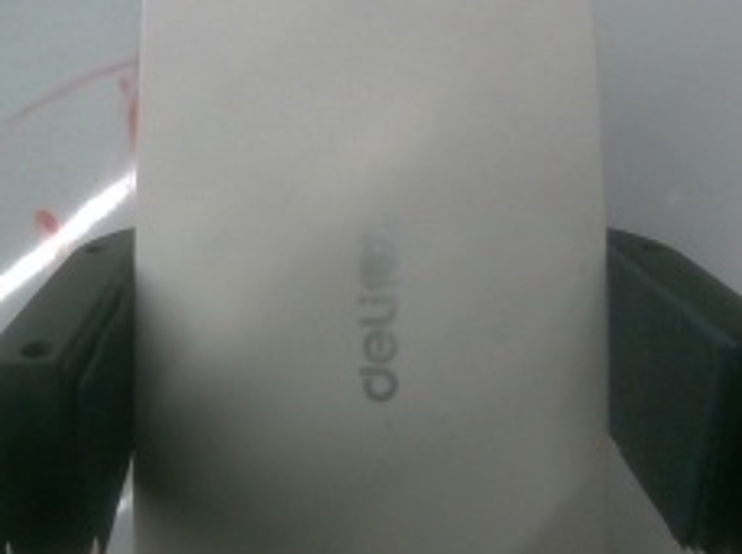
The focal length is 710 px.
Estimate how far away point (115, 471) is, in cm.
8.1
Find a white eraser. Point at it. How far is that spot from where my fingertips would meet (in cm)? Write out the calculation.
Where the fingertips would meet: at (358, 277), depth ~ 11.4 cm
White eraser: at (371, 442), depth ~ 8.7 cm
Forward = object depth - fingertip depth = 8.7 - 11.4 = -2.7 cm
Right of the fingertips ~ -0.1 cm
Down from the fingertips ~ 1.9 cm
Straight-line distance = sqrt(forward**2 + right**2 + down**2) = sqrt((-2.7)**2 + (-0.1)**2 + 1.9**2) = 3.3 cm
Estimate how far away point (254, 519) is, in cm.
8.6
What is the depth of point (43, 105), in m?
0.118
